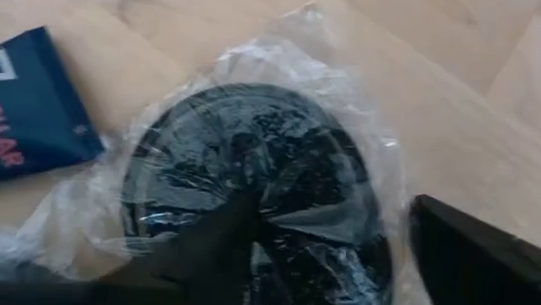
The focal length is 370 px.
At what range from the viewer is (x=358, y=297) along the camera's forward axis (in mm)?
98

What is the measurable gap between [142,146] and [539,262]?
95mm

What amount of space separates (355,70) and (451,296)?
6.6 centimetres

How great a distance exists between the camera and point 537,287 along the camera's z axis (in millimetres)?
55

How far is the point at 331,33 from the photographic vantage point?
111 mm

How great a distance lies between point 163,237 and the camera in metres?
0.101

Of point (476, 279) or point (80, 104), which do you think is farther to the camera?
point (80, 104)

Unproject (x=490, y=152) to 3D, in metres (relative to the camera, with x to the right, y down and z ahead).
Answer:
(0.068, 0.000, 0.110)

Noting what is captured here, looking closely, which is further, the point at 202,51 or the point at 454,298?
the point at 202,51

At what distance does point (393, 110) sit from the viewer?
0.111 m

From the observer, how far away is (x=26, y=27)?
0.367ft

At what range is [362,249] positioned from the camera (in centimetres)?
9.8

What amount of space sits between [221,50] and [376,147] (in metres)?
0.054

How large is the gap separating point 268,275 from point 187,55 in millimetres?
68

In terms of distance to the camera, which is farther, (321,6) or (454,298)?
(321,6)

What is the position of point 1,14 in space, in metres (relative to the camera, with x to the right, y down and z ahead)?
(-0.079, -0.041, 0.112)

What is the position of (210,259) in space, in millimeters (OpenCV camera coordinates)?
(-11, 20, 69)

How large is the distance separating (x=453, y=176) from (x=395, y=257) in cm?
3.2

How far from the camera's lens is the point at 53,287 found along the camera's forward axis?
0.120ft

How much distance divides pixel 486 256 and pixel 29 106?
11.5 centimetres

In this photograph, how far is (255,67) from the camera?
0.106 metres
